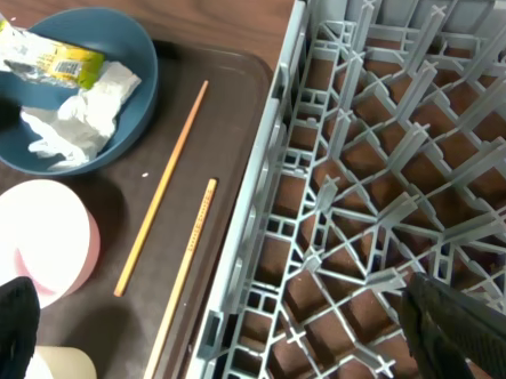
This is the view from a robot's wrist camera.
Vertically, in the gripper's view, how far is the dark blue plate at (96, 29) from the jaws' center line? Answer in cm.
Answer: up: 4.4 centimetres
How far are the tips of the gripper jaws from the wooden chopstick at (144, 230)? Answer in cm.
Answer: 27.8 centimetres
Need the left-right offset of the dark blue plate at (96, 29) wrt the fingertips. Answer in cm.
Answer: left: 13.7 centimetres
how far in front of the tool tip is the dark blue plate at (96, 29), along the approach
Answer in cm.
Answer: 38.0 centimetres
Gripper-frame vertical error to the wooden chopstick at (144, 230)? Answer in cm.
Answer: down: 13.1 centimetres
